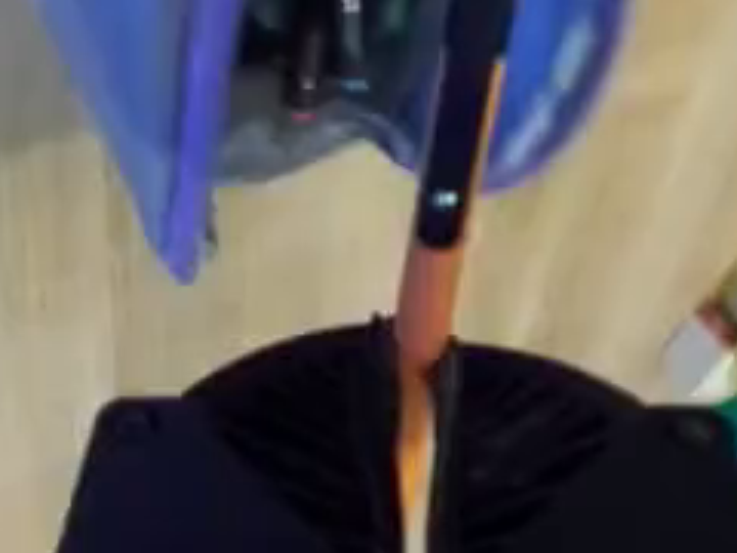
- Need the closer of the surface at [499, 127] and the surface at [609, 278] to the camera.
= surface at [499, 127]
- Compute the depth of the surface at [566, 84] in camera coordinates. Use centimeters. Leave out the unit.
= 23.2
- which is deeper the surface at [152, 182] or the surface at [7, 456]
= surface at [7, 456]
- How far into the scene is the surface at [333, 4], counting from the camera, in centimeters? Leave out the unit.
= 27.1
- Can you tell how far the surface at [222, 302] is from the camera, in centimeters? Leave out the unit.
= 38.7
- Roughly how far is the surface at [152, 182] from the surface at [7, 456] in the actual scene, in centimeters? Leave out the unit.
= 20.6
